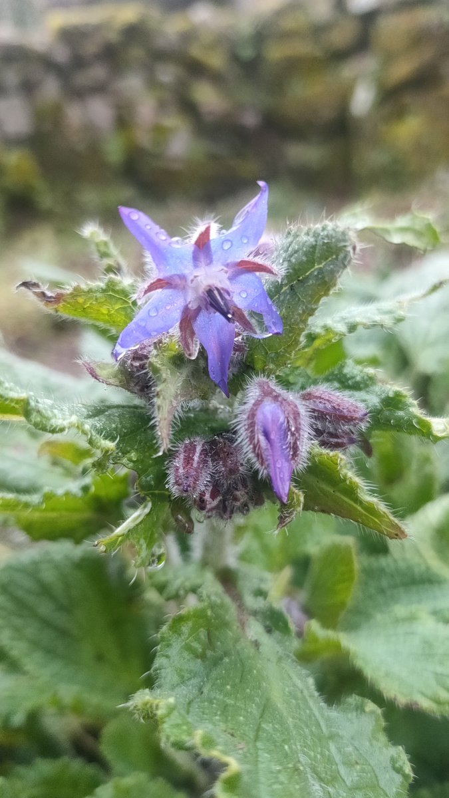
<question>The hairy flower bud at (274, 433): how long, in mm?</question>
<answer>Tip to tip, the hairy flower bud at (274, 433) measures about 15mm.</answer>
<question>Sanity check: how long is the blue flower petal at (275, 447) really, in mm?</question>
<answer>At its longest, the blue flower petal at (275, 447) measures roughly 12mm.</answer>
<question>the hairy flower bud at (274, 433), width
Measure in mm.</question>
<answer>To fit around the hairy flower bud at (274, 433), the fingers should spread 8mm.</answer>
